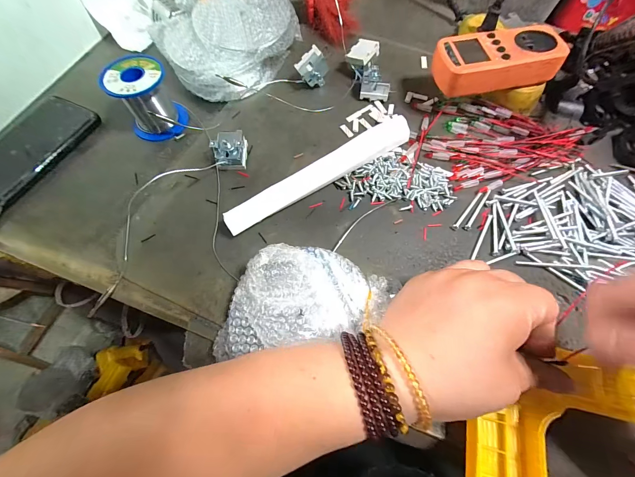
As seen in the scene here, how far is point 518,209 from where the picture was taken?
29.8 centimetres

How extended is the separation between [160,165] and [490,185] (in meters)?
0.369

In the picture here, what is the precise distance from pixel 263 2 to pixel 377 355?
43.2 centimetres

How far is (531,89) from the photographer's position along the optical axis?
0.329 m

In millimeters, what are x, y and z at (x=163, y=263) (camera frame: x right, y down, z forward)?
(-149, 24, 273)

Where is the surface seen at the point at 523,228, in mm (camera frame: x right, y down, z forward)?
(207, -10, 284)

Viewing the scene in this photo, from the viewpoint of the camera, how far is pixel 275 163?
0.328 meters

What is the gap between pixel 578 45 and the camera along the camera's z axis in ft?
1.365

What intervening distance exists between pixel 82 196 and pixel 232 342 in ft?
0.754

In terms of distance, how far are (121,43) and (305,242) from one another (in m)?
0.433

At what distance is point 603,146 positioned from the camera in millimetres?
342

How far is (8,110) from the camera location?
35.7cm

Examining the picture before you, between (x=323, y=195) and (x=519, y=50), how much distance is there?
0.860ft

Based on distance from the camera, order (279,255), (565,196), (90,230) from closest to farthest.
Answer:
(279,255), (90,230), (565,196)

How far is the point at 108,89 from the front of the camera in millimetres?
291

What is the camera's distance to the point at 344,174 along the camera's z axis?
31.2 centimetres

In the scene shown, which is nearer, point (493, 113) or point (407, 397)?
point (407, 397)

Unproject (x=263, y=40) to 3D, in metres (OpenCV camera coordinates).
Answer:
(-0.066, -0.240, 0.341)

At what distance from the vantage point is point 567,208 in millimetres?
293

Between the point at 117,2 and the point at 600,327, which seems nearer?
the point at 600,327

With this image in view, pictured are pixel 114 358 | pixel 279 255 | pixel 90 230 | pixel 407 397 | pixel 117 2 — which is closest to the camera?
pixel 407 397

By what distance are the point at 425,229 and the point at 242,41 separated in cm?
30.9

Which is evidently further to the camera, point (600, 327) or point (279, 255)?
point (279, 255)
